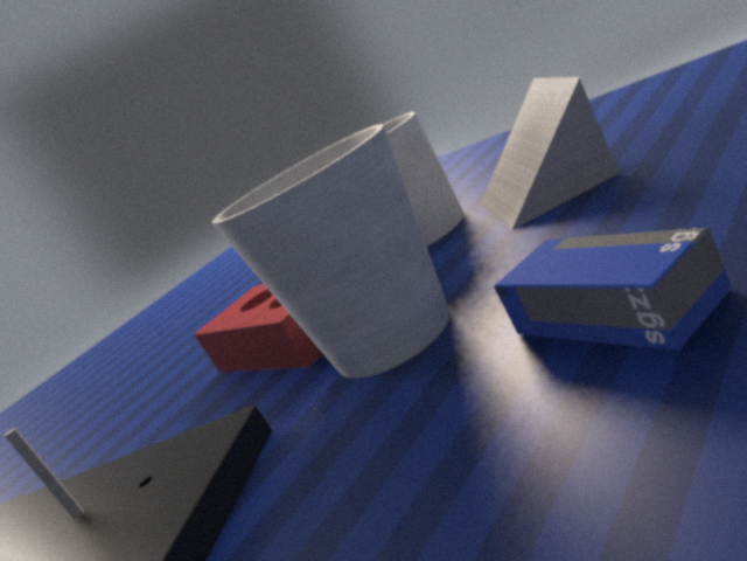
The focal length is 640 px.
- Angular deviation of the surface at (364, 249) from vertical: 8°
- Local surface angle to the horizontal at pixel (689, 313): 90°
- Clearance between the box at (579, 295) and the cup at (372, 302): 4.5 centimetres
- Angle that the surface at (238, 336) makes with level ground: 90°
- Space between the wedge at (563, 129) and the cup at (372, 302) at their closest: 7.5 centimetres
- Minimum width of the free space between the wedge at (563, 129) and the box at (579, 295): 10.7 centimetres
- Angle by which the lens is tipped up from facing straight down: 74°
